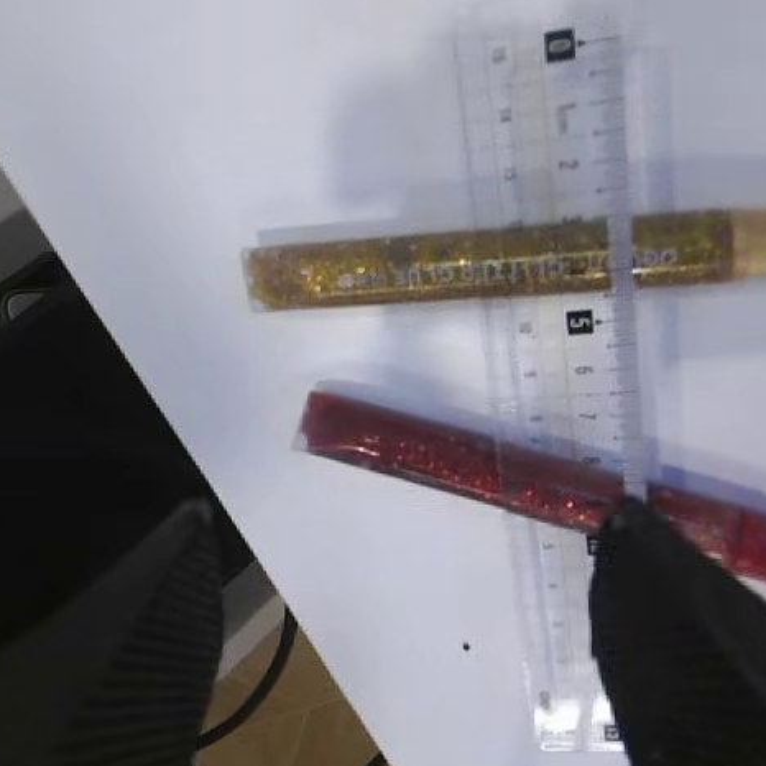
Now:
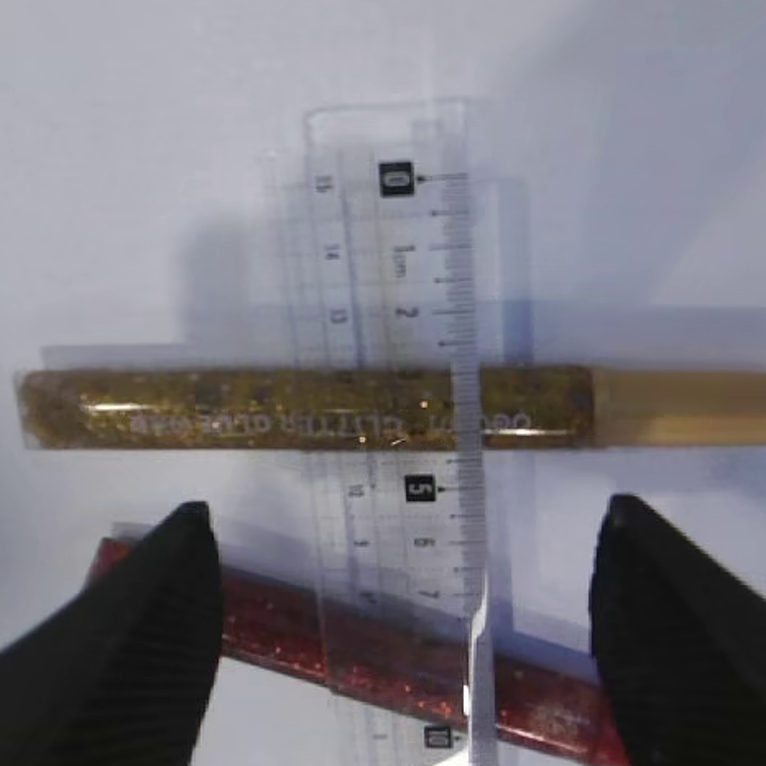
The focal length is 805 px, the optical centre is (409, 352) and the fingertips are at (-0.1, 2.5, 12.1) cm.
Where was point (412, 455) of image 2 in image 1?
[573, 294]
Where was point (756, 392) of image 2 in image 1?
out of view
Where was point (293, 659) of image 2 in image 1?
[474, 483]
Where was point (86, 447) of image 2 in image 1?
[302, 307]
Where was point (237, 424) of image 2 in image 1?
[425, 277]
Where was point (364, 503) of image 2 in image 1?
[531, 339]
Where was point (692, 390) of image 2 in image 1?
out of view
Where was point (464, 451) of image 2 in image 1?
[618, 286]
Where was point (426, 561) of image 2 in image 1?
[585, 387]
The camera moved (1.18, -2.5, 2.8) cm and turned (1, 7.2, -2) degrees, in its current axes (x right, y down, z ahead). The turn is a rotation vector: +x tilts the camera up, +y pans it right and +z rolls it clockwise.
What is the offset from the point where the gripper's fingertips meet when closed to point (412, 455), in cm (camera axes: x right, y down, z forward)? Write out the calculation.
Same point in image 1: (573, 294)
Lens distortion: small
Without the rotation = (573, 294) rotated by (-1, -7.2, 2) degrees = (471, 313)
Disparity in y = 313 − 455 = -142 px
Pixels from centre = 313 − 352 = -39 px
Depth = (focal length × move down − pixels from centre × move ahead) ÷ disparity = (805 × (-2.5) − (-39) × 2.8) ÷ (-142) = (-2012.5 − (-109.2)) ÷ (-142) = -1903.3 ÷ (-142) = 13.4 cm
Right of the camera = (x − centre x) × depth ÷ focal length = (412 − 409) × 13.4 ÷ 805 = 0.0 cm
Down from the camera = (y − centre y) × depth ÷ focal length = (455 − 352) × 13.4 ÷ 805 = 1.7 cm
Offset = (right, down, depth) − fingertips = (0.0, 1.7, 13.4) − (-0.1, 2.5, 12.1) = (0.1, -0.8, 1.3) cm
Is that point where the fingertips would close? no
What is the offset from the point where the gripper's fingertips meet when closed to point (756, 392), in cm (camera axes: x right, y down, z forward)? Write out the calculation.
Same point in image 1: out of view, so can't triangulate
Depth by eye ≈ 12.6 cm
Right of the camera = (x − centre x) × depth ÷ focal length = (756 − 409) × 12.6 ÷ 805 = 5.4 cm
Down from the camera = (y − centre y) × depth ÷ focal length = (392 − 352) × 12.6 ÷ 805 = 0.6 cm
Offset = (right, down, depth) − fingertips = (5.4, 0.6, 12.6) − (-0.1, 2.5, 12.1) = (5.5, -1.9, 0.5) cm
Is that point where the fingertips would close? no
